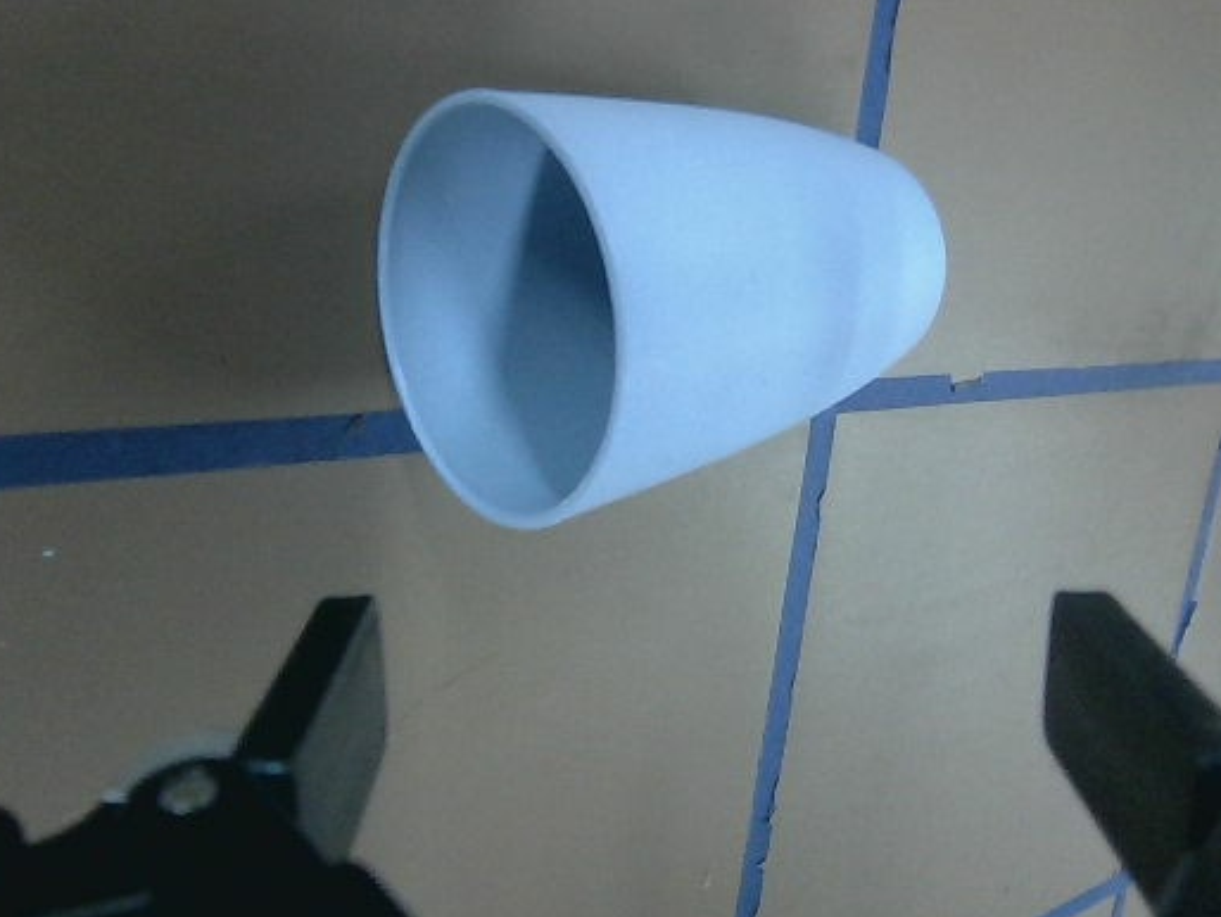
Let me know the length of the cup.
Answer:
About 11.8 centimetres
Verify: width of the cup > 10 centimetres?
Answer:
Nope
